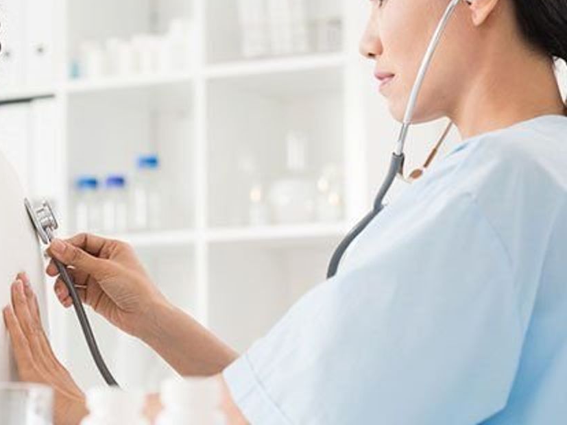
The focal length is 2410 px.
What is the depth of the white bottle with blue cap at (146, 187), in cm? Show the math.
Endpoints: (145, 154), (147, 229)
Physical size ≈ 16.0 cm
Size in pixels = √((147 − 145)² + (229 − 154)²) = 75 px
Depth = focal length × physical size / size in pixels = 2410 × 16.0 / 75 = 514.1 cm
